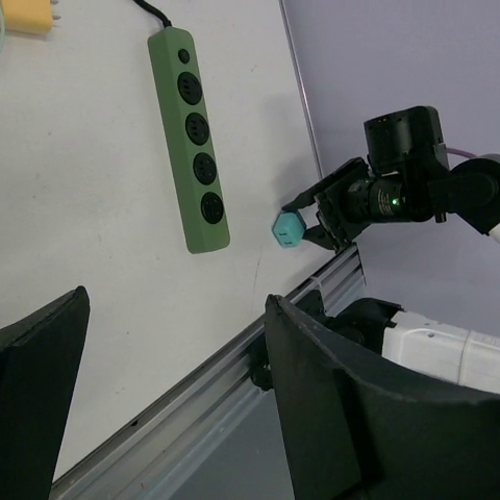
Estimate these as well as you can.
### Which of the gripper's sides, right or left, faces away from the yellow plug from the wrist camera's view?
Right

### A hand sweeping in sideways from the left side of the frame would come level with which one first, the yellow plug or the green power strip?
The yellow plug

### If air were blown at the green power strip from the photo's middle outward, which way would the green power strip be pushed, left or right?
Left

